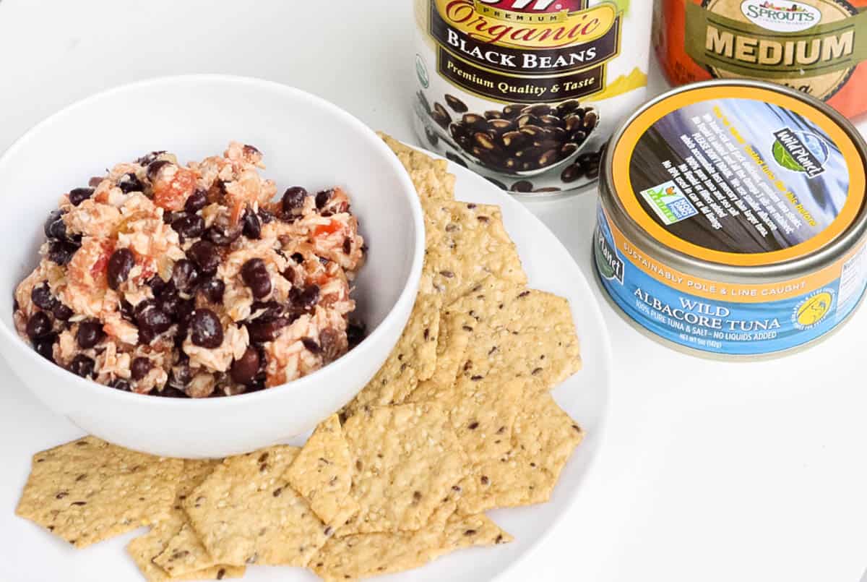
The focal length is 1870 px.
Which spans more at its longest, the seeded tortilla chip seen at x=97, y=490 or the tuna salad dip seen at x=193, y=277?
Larger one: the tuna salad dip.

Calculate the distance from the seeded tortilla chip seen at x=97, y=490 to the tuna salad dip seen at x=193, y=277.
I get 3.2 inches.

